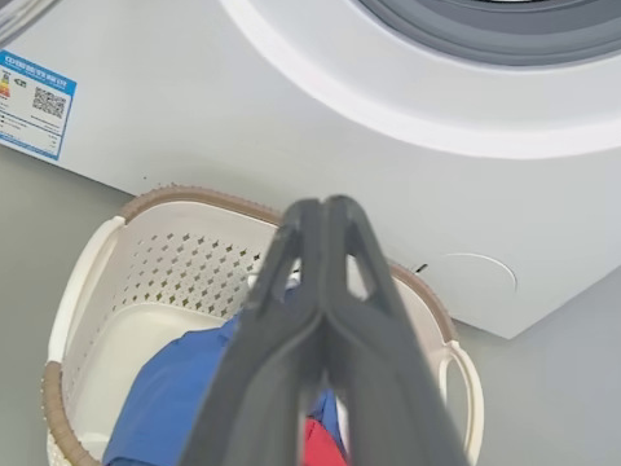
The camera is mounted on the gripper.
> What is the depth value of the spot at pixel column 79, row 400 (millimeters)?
The depth is 524 mm.
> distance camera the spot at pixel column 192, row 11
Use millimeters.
It's roughly 468 mm from the lens.
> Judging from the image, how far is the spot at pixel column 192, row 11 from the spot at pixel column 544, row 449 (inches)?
Somewhere around 23.1 in.
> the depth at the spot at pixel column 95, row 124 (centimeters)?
Roughly 57.5 cm.
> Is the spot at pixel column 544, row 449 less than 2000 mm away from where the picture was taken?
yes
